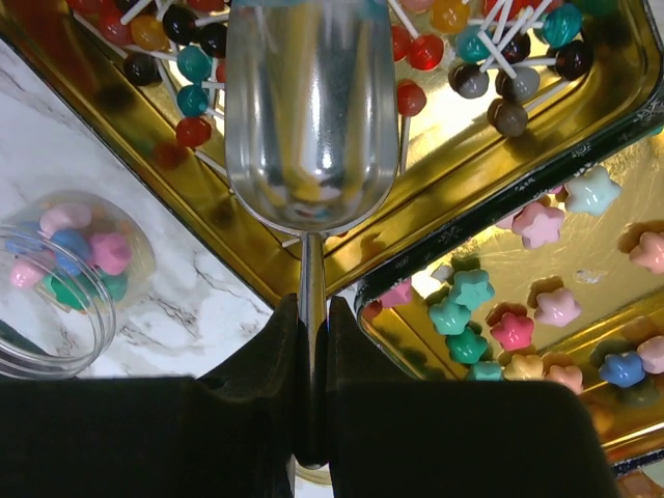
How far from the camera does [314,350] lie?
0.099 meters

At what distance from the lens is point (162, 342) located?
276 mm

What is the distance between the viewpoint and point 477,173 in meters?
0.180

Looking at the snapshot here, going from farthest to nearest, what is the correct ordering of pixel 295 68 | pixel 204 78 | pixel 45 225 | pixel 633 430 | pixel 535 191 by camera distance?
pixel 633 430 → pixel 45 225 → pixel 204 78 → pixel 535 191 → pixel 295 68

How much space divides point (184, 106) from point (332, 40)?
0.091 metres

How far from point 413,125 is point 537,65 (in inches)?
2.22

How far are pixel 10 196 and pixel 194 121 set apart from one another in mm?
132

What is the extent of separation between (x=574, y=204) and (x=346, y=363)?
0.160 metres

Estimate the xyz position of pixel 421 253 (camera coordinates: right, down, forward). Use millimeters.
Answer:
(36, 1, 170)

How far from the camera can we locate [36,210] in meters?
0.217

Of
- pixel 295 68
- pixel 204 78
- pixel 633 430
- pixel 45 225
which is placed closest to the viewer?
pixel 295 68

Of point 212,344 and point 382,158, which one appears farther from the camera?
point 212,344

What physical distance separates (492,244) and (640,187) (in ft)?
0.242

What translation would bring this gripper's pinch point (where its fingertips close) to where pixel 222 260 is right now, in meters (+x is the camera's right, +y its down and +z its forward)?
(-0.043, -0.015, 0.028)

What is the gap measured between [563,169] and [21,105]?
253 mm

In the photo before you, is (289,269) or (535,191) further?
(289,269)

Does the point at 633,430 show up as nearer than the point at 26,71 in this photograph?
No

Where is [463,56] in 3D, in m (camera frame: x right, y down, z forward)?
(0.053, -0.080, 0.166)

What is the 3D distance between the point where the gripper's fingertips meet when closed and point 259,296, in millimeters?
44

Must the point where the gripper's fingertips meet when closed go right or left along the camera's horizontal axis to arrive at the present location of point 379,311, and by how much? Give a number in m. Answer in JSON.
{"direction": "right", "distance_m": 0.030}

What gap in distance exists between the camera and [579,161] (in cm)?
14.8

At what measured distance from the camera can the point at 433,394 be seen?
0.034 meters

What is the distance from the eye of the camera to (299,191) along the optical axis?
0.125 meters

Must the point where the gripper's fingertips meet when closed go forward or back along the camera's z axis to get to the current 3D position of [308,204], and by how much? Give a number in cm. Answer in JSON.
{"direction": "back", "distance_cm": 2.1}

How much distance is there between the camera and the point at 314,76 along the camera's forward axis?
0.384ft

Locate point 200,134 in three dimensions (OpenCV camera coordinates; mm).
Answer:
(-62, -54, 189)

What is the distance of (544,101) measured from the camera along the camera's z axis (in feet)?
0.578
